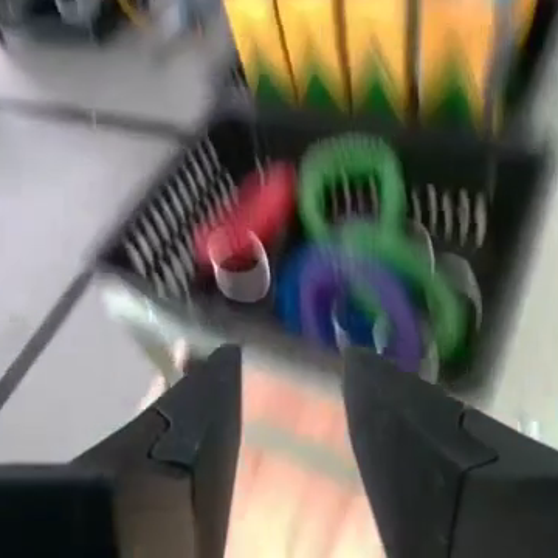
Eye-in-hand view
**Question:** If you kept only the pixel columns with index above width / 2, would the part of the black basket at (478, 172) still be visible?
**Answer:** yes

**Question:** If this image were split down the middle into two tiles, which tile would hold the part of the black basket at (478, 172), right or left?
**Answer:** right

